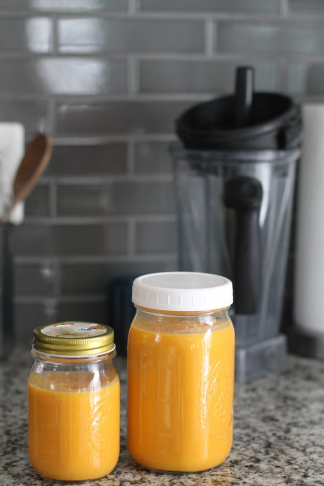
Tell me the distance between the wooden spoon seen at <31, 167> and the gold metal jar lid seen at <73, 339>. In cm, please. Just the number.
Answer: 41.1
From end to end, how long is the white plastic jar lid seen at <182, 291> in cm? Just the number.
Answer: 9.1
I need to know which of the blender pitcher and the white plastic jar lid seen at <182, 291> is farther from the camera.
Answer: blender pitcher
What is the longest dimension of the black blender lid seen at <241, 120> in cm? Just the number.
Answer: 15.2
